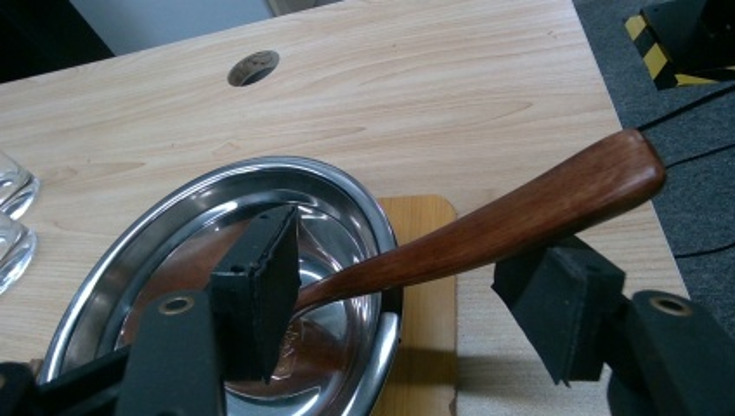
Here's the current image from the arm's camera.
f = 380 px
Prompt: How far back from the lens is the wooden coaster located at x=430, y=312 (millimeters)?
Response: 155 millimeters

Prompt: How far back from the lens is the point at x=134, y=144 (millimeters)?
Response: 308 millimeters

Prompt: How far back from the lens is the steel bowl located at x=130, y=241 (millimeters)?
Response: 163 millimeters

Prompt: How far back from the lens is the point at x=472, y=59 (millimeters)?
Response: 247 millimeters

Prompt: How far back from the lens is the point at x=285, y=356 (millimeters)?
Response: 158 millimeters

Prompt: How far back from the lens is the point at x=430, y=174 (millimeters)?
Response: 201 millimeters

